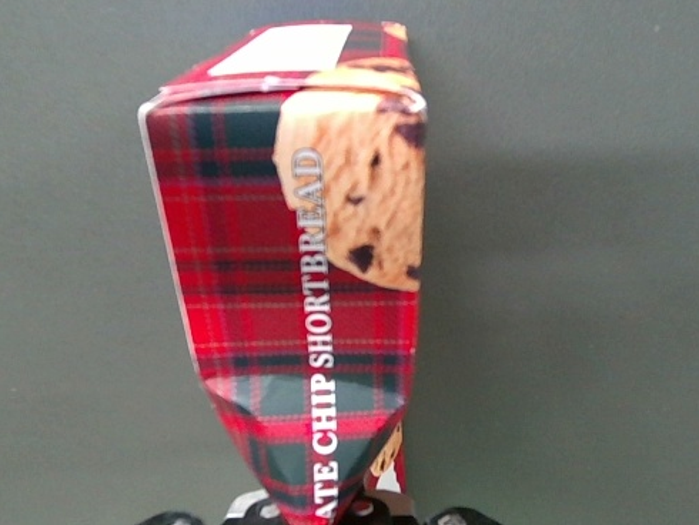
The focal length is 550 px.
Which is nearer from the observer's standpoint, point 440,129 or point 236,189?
point 236,189

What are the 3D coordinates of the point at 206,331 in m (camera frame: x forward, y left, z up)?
(0.094, 0.024, -0.012)

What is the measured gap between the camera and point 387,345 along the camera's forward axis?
94 millimetres

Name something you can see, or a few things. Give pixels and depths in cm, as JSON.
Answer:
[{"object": "red cookie box", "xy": [298, 274], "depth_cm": 8.8}]

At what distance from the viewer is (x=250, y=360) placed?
0.096 m

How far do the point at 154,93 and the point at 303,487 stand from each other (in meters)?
0.124

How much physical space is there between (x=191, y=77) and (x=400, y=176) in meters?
0.035

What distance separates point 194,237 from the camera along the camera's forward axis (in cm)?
8.7

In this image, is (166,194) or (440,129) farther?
(440,129)

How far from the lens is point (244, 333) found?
0.308 feet

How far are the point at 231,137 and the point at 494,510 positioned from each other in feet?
0.735

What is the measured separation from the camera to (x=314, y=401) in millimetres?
97

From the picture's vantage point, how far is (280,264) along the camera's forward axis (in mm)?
88

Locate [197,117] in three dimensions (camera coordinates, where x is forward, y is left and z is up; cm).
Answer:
(7.9, 2.1, 2.0)

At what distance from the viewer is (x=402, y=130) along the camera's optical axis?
0.079m

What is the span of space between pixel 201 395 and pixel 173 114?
15.9cm

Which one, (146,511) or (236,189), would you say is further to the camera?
(146,511)

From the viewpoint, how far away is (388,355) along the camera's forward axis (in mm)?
95
